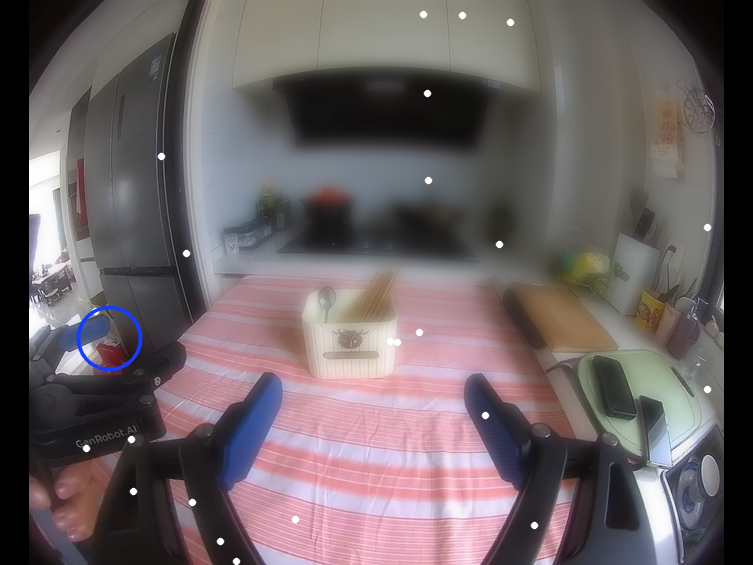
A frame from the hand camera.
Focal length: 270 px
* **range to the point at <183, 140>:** 62.0 centimeters
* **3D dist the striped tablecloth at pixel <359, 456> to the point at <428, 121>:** 123.8 centimeters
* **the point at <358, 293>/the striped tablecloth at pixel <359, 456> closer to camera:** The striped tablecloth at pixel <359, 456>
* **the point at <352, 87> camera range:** 84.3 centimeters
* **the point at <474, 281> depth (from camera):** 84.4 centimeters
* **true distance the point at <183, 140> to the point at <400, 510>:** 112.4 centimeters
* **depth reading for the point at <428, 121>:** 97.9 centimeters
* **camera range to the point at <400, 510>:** 26.3 centimeters
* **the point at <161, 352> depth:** 11.8 centimeters
